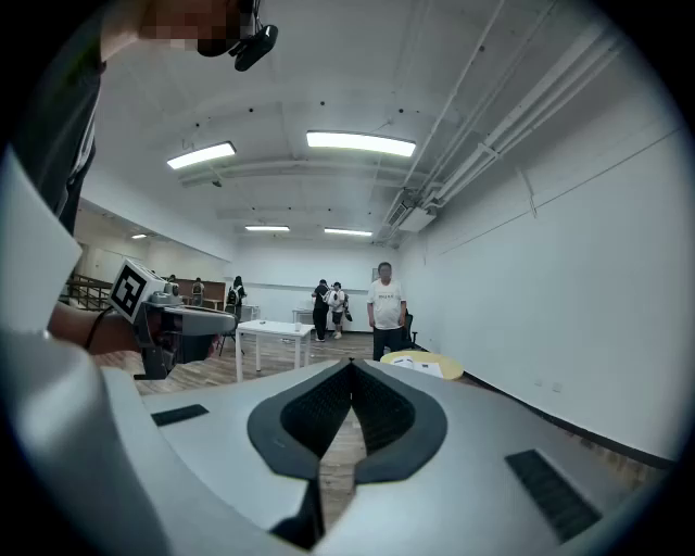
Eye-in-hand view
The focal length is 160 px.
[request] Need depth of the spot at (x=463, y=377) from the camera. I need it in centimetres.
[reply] 203.5 centimetres
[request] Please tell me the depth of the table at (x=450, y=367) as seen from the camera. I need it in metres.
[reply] 0.936 metres
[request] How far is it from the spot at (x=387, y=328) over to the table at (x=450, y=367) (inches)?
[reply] 55.5 inches
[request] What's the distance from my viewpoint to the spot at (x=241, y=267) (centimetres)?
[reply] 507.0 centimetres
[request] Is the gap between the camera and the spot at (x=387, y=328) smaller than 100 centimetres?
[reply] nope
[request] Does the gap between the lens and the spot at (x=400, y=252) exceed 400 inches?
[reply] nope
